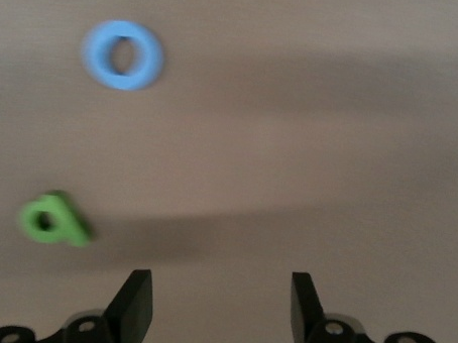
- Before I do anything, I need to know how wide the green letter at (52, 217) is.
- around 0.027 metres
